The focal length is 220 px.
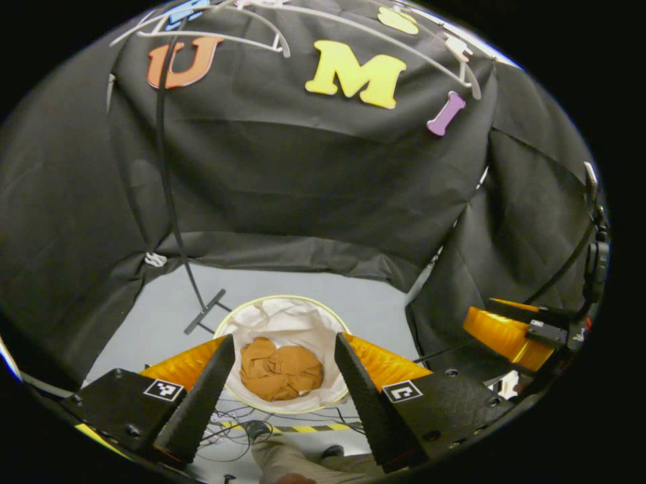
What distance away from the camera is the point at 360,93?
513mm

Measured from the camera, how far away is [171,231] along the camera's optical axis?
34.41 inches

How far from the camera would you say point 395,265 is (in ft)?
3.663

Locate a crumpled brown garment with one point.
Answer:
(280, 370)

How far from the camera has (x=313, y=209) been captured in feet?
2.775

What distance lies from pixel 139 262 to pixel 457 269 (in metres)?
1.578

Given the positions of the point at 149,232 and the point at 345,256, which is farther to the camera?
the point at 345,256

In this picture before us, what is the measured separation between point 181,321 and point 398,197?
3.808ft

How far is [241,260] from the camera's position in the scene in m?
1.078

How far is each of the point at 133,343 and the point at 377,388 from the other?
3.934 feet

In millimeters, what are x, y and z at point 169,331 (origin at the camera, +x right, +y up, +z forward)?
(-714, -489, 756)

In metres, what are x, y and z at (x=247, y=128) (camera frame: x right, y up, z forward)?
(-0.222, 0.403, 0.560)

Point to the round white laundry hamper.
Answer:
[284, 318]

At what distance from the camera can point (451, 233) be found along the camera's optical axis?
925 millimetres

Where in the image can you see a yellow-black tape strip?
[304, 428]

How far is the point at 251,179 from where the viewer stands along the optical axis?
0.707m

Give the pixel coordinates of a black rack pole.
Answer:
[164, 168]

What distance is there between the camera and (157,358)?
63.7 cm

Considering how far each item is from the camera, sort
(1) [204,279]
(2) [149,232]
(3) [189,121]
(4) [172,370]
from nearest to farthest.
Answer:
1. (4) [172,370]
2. (3) [189,121]
3. (2) [149,232]
4. (1) [204,279]

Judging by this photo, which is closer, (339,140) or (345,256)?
(339,140)

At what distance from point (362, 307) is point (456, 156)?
37.38 inches
